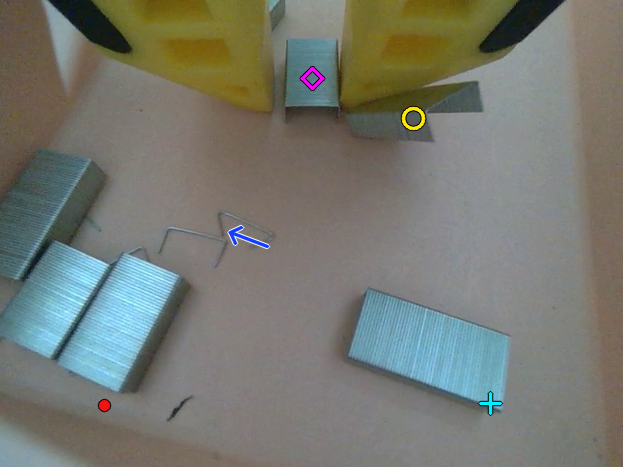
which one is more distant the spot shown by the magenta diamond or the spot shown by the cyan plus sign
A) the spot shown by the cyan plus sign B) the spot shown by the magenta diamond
B
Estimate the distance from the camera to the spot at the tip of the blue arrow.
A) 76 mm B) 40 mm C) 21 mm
A
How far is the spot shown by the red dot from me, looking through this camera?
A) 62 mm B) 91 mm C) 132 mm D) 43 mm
A
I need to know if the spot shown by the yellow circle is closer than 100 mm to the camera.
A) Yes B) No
A
